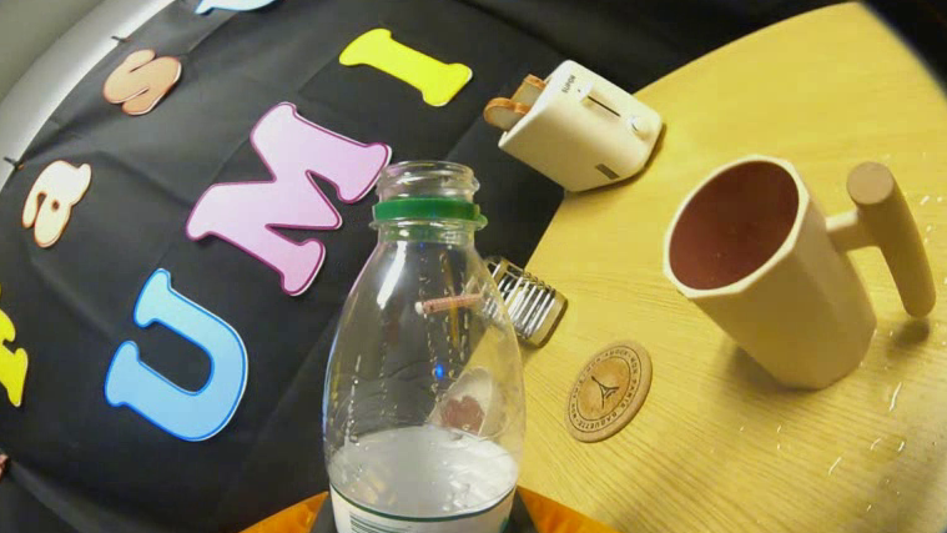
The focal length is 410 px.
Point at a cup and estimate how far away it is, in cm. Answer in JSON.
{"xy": [774, 268], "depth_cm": 10.3}
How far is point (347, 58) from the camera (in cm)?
68.6
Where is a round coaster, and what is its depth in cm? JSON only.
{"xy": [608, 391], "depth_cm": 30.7}
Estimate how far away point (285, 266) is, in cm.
67.7
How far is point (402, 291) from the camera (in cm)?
10.5
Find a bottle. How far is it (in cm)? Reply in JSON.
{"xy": [424, 412], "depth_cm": 10.2}
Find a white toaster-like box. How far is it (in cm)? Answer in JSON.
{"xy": [580, 125], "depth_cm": 39.9}
